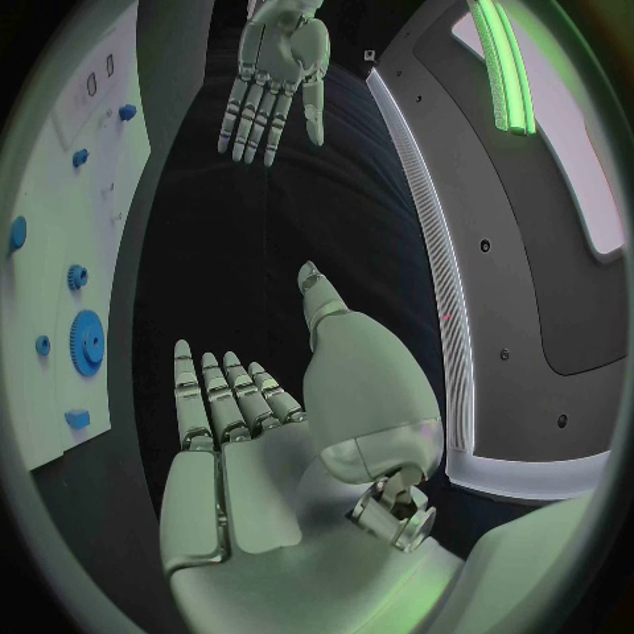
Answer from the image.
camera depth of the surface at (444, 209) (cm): 104.6
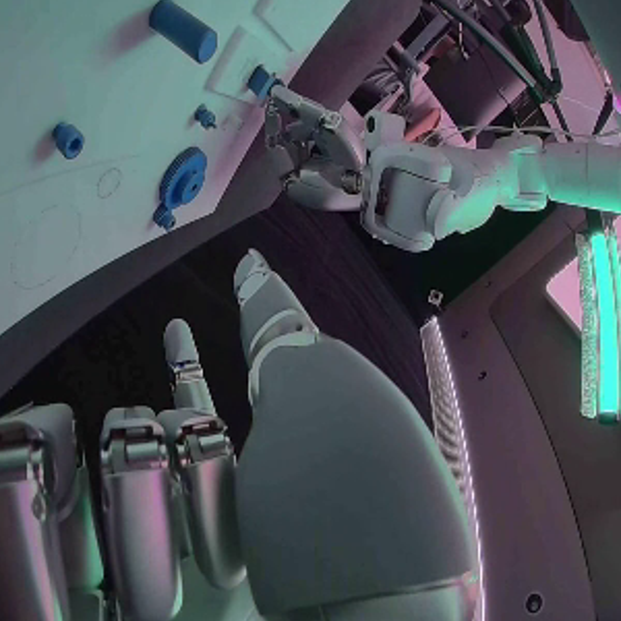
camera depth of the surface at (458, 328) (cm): 261.1
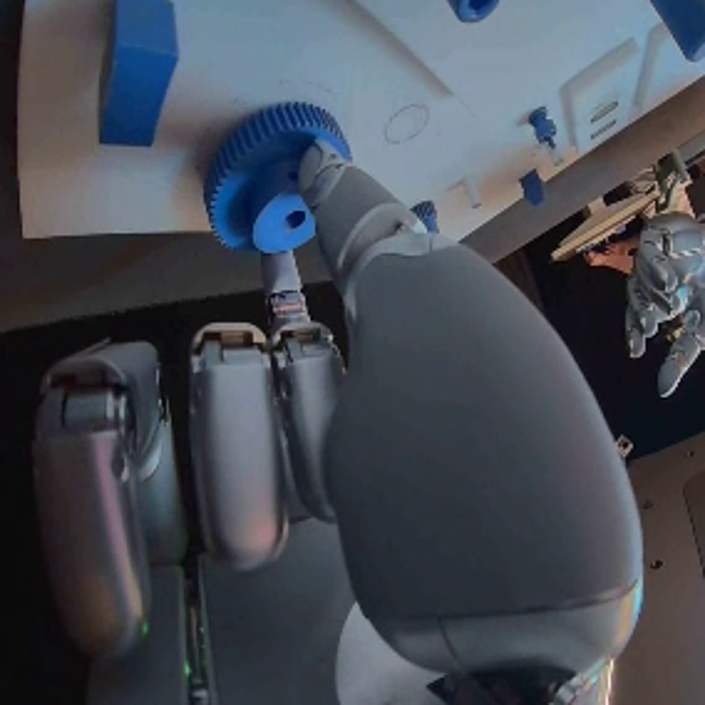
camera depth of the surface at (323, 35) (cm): 8.1
